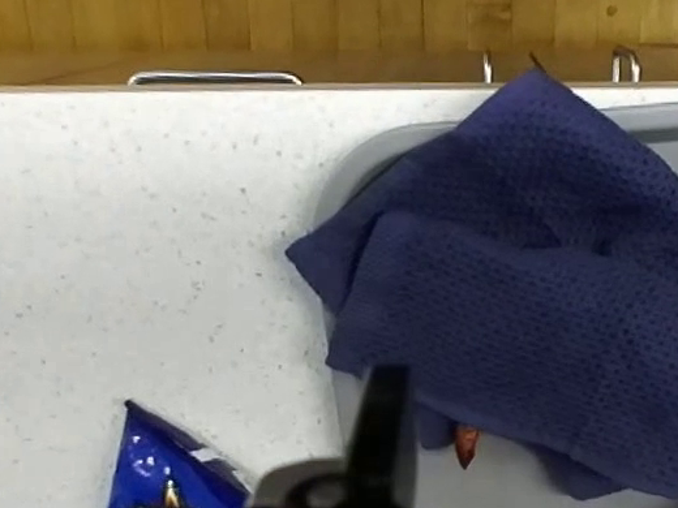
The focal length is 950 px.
- How far do you reckon the crumpled navy cloth seen at column 562, row 313 is from the spot at pixel column 467, row 93?
- 11.5 cm
- What's the z-distance of the crumpled navy cloth seen at column 562, row 313 from the camera?
- 41.4 cm
- Depth of the spot at pixel column 467, row 93 from the viewer?
- 44.9 cm
- At what distance from the camera does the spot at pixel column 17, row 386 appear?
- 52.4 cm
- When you look at this picture and think about how far things are from the camera, which would you say is nearer, the spot at pixel column 7, row 267 or the spot at pixel column 50, row 50?
- the spot at pixel column 7, row 267
- Estimate depth: the spot at pixel column 207, row 248.
- 48.9 cm
- Can you estimate how far the spot at pixel column 181, row 127 is from the spot at pixel column 207, row 248?
- 6.0 cm
